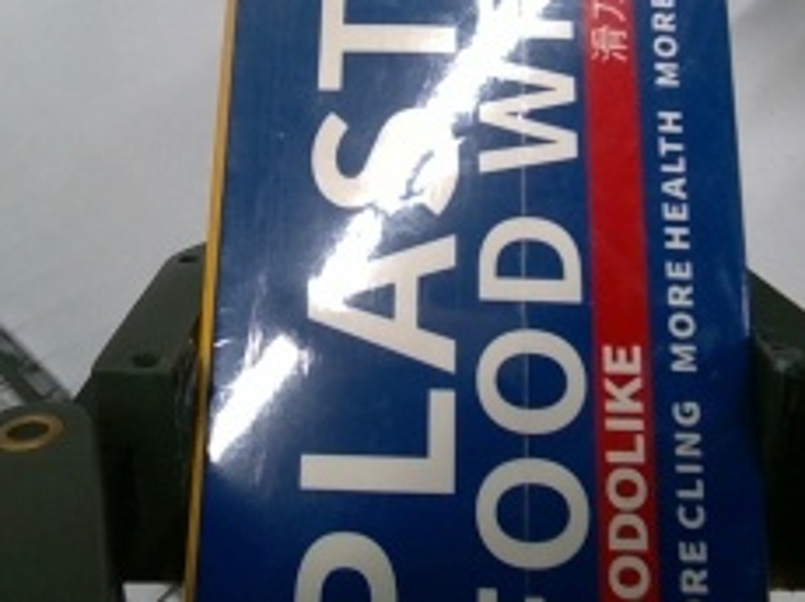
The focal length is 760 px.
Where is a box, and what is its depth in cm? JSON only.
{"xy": [467, 299], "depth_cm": 7.9}
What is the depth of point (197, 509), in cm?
7.5
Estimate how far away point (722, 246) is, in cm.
8.0
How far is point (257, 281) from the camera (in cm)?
8.1
